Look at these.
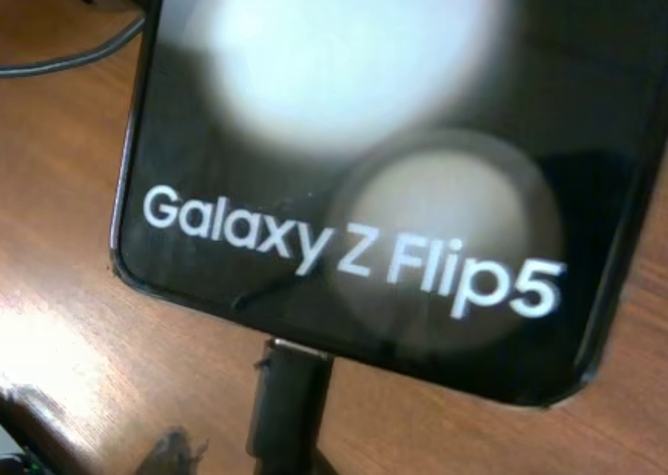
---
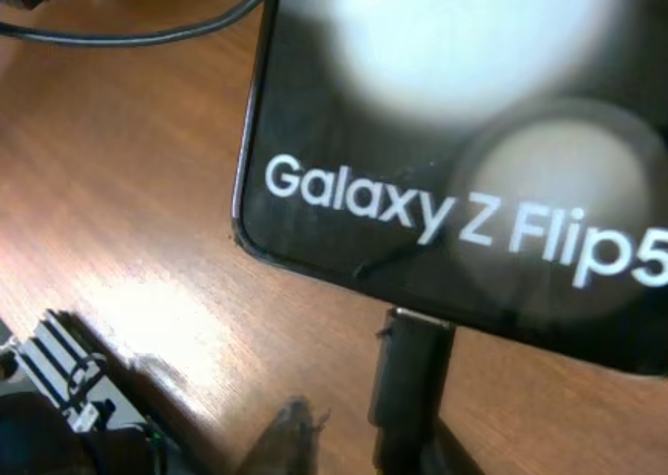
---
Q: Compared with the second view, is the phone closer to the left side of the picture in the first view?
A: yes
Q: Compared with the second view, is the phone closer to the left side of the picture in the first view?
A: yes
